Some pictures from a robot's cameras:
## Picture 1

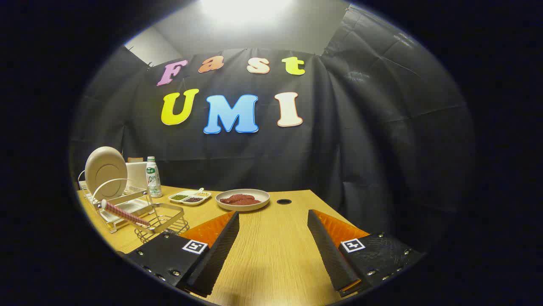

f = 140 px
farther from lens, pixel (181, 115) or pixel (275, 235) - Pixel (181, 115).
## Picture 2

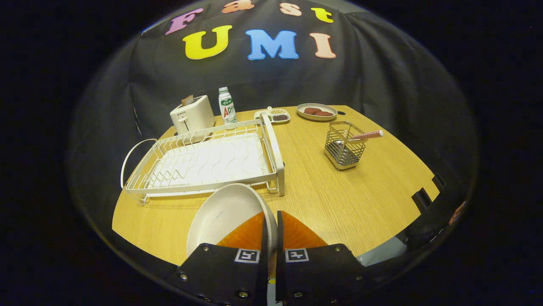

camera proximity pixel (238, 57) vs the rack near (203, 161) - The rack near (203, 161).
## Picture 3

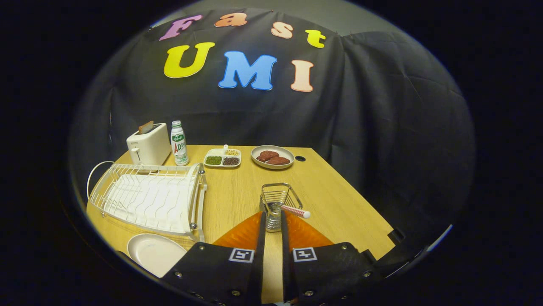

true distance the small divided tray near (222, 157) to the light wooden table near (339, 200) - 50.8 centimetres.
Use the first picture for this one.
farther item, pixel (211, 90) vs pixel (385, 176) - Pixel (211, 90).
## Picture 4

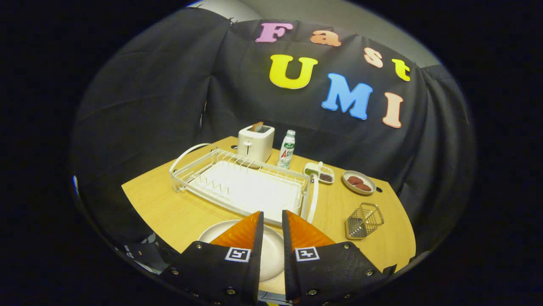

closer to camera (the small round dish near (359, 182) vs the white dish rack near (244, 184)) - The white dish rack.
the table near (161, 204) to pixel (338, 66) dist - 125.2 centimetres.
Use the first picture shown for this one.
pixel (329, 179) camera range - 80.8 centimetres.
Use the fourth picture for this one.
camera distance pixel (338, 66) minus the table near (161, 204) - 36.4 centimetres.
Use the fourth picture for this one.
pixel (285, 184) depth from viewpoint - 51.5 centimetres.
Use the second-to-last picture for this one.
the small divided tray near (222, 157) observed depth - 57.9 centimetres.
